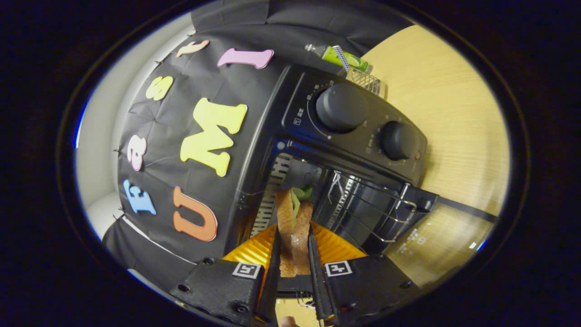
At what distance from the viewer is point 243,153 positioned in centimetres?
57.7

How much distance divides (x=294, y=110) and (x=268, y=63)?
715 mm

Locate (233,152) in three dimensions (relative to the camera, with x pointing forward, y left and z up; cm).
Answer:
(57.5, 25.9, 6.6)

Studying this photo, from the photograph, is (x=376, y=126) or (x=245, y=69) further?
(x=245, y=69)

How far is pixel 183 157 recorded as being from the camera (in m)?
0.559

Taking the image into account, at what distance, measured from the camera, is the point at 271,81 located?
1.834 ft

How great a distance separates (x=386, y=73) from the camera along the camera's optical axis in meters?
0.216

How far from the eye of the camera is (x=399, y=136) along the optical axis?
9.5cm

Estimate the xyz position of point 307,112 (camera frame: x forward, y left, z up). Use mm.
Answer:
(98, -10, 44)

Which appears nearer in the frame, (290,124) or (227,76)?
(290,124)

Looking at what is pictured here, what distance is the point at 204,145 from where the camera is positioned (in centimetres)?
56.7

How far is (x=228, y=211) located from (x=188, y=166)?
1.036ft

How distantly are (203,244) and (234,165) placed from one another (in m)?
0.522

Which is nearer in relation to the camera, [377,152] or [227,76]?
[377,152]

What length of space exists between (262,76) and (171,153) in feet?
2.087

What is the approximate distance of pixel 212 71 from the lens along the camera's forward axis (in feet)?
1.742

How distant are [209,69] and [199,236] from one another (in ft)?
3.409

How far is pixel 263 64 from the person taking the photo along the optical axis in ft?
1.749

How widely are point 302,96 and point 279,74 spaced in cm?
63.9

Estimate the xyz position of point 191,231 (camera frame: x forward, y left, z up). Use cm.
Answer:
(53.6, 53.8, -39.3)

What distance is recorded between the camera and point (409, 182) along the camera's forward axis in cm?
12.1
